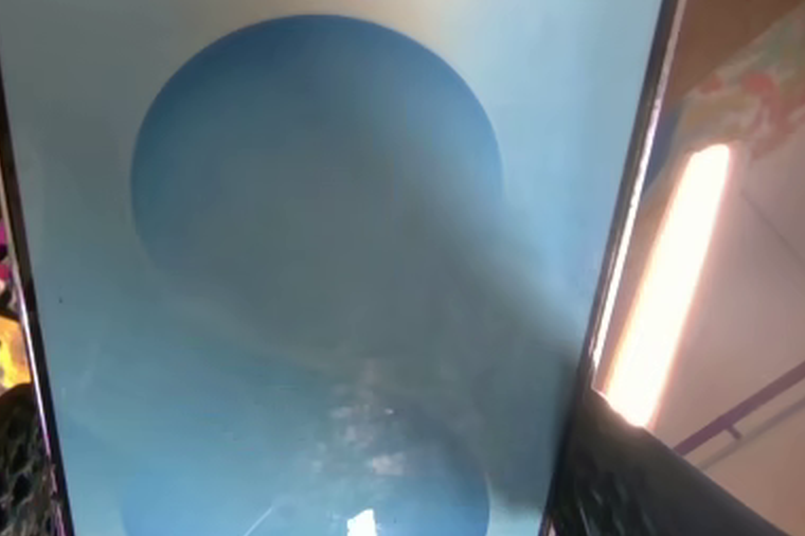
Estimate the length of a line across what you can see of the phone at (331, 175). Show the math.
Physical span ~ 7.1 cm
Endpoints: (1, 175), (638, 175)
Span in pixels = 638 - 1 = 637 px
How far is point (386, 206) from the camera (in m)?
0.08
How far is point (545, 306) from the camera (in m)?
0.08
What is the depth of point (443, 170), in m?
0.08
